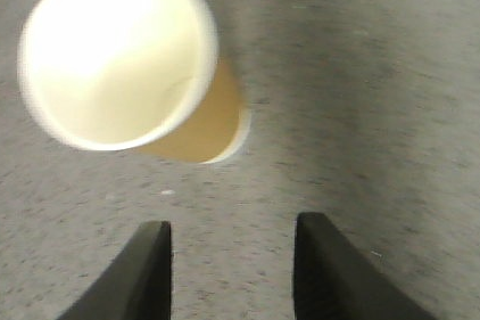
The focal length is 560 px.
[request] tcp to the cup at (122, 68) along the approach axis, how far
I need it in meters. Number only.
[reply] 0.16
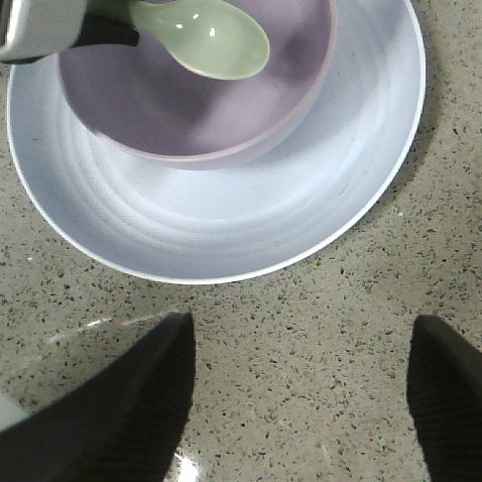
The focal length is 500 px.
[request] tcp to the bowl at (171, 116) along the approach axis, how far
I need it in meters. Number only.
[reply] 0.18
